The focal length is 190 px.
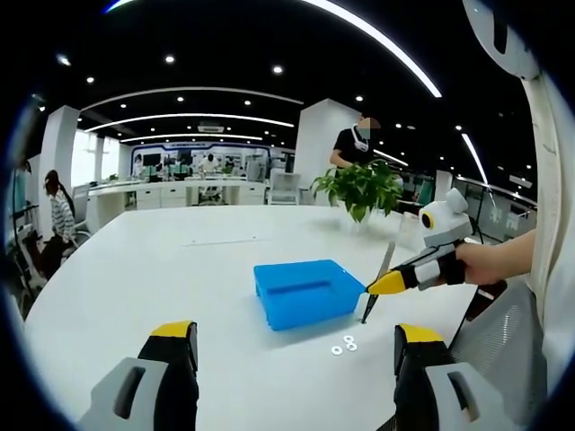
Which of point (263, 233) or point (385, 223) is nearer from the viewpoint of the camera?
point (263, 233)

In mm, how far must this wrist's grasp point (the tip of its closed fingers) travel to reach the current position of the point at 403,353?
67

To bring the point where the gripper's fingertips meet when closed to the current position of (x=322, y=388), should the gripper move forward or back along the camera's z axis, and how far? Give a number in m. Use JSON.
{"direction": "forward", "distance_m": 0.053}

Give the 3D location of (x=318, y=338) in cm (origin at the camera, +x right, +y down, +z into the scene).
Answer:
(2.9, 15.3, 25.0)

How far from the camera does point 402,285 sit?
0.680 feet

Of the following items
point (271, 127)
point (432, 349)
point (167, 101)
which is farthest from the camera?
point (271, 127)

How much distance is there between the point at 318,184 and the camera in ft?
2.712

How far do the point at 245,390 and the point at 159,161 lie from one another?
5670mm

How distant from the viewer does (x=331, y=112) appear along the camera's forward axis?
9.217ft

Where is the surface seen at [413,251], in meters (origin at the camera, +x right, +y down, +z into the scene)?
(0.468, 0.068, 0.670)

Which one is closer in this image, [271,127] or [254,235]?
[254,235]

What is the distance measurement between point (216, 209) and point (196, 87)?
10.603 feet

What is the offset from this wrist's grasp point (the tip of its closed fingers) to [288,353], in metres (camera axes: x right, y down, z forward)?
(-0.017, 0.100, 0.104)

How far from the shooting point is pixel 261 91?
288.4cm

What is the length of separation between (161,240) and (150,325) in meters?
0.386

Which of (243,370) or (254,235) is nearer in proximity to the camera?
(243,370)

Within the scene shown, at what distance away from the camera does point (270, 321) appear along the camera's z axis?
0.249 meters

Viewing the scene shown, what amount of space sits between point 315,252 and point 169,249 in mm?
435

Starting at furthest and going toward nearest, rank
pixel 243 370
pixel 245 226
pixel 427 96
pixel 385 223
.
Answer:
pixel 427 96 > pixel 385 223 > pixel 245 226 > pixel 243 370

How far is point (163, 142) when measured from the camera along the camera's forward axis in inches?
159.25

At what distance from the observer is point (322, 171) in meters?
3.036

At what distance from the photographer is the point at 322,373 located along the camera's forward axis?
0.191 metres

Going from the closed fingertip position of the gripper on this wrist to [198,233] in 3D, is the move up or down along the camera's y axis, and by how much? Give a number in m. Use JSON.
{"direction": "up", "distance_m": 0.063}

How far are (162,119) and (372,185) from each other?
559.6 cm

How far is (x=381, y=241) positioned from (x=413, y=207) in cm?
120.9

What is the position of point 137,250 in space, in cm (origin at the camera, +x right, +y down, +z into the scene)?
(-46.2, 4.6, 40.0)

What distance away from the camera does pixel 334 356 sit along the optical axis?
218 millimetres
